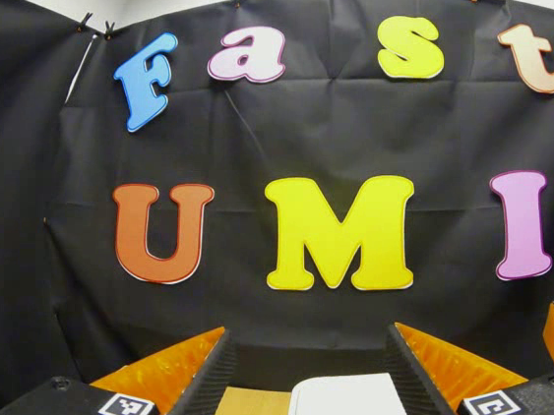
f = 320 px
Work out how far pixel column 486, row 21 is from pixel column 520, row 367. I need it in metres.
Looks like 1.092m.
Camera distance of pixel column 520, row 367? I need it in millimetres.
Around 504mm.
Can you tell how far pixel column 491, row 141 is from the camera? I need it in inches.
It's roughly 23.6in from the lens.
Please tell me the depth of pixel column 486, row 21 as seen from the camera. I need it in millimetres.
It's 602mm away.
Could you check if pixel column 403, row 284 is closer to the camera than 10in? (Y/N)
N
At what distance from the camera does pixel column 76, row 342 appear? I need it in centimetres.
Close to 74.4cm.
